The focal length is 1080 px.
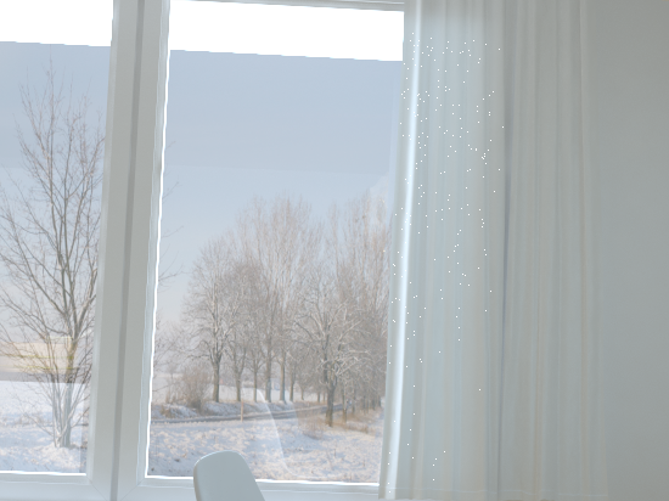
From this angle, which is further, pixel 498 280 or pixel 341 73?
pixel 341 73

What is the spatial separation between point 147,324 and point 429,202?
1.09m

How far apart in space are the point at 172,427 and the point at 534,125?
168 centimetres

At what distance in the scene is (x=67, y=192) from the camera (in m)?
3.88

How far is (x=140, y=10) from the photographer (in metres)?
3.98

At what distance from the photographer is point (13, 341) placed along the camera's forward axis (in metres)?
3.83

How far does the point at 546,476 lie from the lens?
3668 millimetres

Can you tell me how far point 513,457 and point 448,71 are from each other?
4.51 ft

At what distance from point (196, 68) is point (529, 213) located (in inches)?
51.9

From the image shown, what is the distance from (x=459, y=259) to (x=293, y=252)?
1.98ft

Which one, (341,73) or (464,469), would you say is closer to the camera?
(464,469)

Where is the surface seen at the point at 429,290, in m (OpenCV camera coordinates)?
(0.33, 0.14, 3.73)

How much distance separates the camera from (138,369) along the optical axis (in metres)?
3.81

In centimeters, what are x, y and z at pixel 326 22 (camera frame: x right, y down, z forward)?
(-3, -85, 399)

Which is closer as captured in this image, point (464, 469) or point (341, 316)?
point (464, 469)

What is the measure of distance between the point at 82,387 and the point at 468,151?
1609mm

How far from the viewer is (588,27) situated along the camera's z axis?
3870 millimetres

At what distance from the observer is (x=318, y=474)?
3847mm

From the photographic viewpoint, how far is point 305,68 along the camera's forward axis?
397 cm

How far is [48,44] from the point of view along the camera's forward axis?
3930 millimetres

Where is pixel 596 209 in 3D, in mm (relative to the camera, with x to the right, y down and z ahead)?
(929, -144, 3824)
